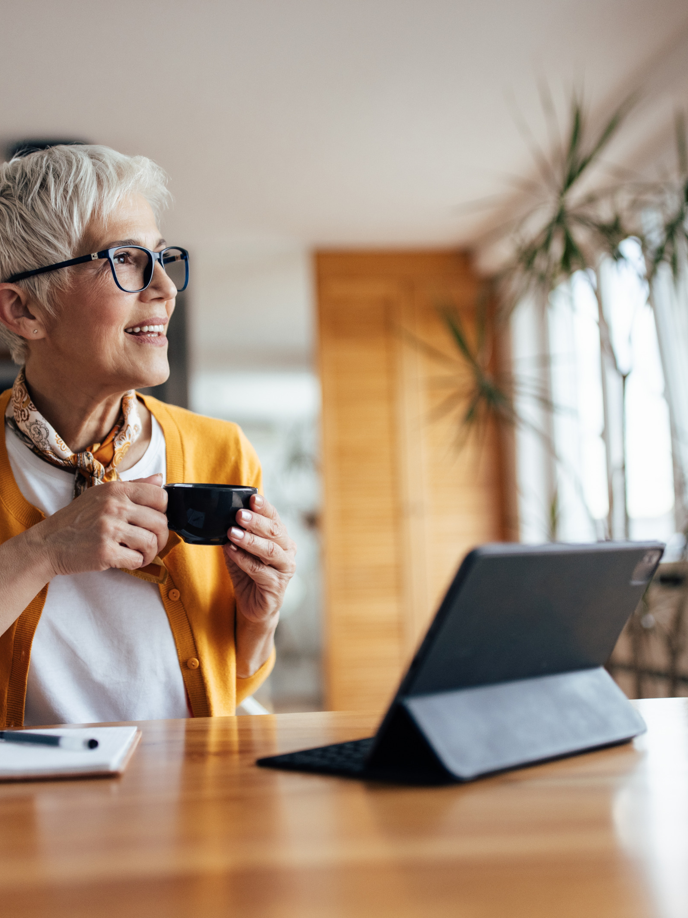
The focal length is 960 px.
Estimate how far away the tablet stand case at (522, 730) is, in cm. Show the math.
Edge pixels: (424, 741), (634, 707)
Actual size ≈ 15.6 cm
Apparent size = √((634 - 424)² + (741 - 707)²) = 213 px
Depth = focal length · actual size / apparent size = 960 · 15.6 / 213 = 70.3 cm
